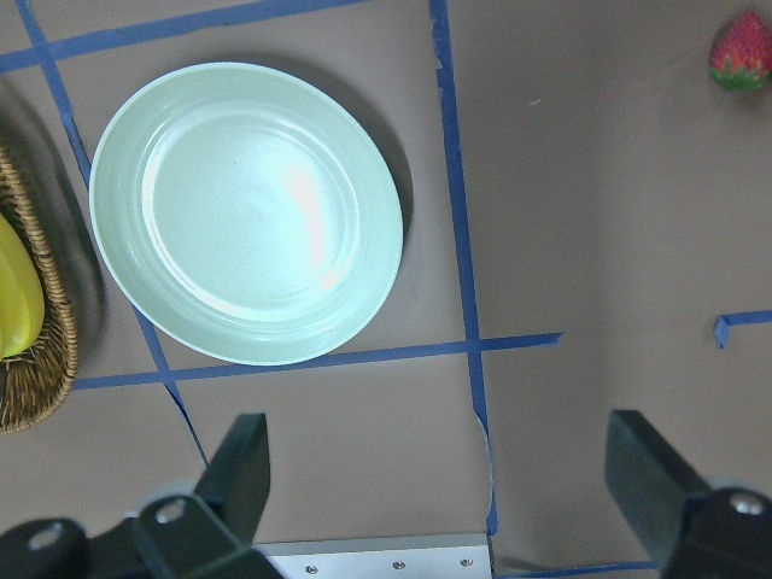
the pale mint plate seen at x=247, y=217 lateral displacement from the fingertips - 11.3 cm to the left.
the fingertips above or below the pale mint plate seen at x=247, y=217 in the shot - Below.
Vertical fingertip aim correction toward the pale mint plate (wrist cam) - Up.
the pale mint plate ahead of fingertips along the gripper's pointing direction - 21.9 cm.
